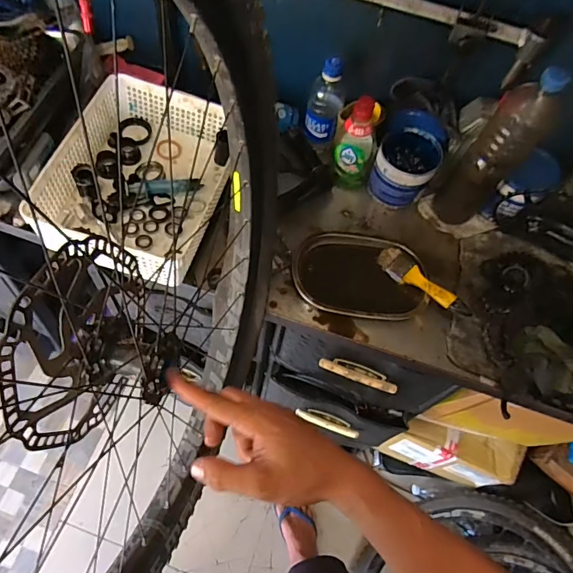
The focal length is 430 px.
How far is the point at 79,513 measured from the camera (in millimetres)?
1158

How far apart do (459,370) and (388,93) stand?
459mm

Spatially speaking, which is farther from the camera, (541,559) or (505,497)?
(505,497)

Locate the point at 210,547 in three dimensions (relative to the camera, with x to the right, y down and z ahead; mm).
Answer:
(-232, 800, 1218)

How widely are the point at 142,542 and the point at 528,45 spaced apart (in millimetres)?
835

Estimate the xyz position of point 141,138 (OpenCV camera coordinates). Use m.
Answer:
(-0.268, -0.266, 0.808)

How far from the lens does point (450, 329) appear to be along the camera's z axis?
2.329ft

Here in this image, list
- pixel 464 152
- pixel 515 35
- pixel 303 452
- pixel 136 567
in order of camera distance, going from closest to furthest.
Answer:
pixel 303 452, pixel 136 567, pixel 515 35, pixel 464 152

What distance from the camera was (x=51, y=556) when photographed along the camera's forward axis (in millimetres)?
1115

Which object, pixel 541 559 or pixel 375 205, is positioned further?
pixel 541 559

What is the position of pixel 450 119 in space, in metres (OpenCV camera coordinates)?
(0.258, -0.262, 0.763)

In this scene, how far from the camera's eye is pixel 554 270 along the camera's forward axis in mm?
792

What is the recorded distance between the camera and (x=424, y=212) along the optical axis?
83.0 centimetres

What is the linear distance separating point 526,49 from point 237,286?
0.52m

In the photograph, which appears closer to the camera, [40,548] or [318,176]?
[318,176]

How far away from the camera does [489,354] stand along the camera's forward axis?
0.69 metres

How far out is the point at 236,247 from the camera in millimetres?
620

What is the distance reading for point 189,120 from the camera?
771 mm

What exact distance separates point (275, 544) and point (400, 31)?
126.1 centimetres

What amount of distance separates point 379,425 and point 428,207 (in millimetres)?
446

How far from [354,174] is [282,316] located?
0.31 m

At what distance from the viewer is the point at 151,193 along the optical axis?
0.73 meters

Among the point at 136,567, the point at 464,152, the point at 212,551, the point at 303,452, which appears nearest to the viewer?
the point at 303,452
